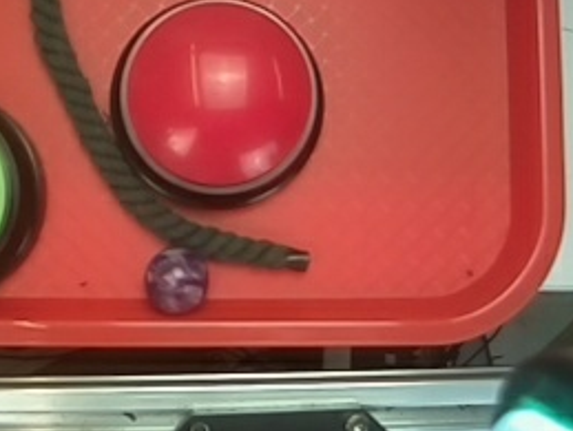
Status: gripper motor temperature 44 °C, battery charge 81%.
Pixel column 268, row 124 closer than 6 in to the lens? Return a boolean. Answer: False
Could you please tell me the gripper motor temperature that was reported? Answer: The gripper motor temperature was reported as 44 °C.
How far from the camera would you say pixel column 173, row 186 is? Answer: I'd estimate 11.3 in.
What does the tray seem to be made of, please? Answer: Molded plastic
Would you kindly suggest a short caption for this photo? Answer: Buttons, rope and ball on a tray
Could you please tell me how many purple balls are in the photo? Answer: Just one
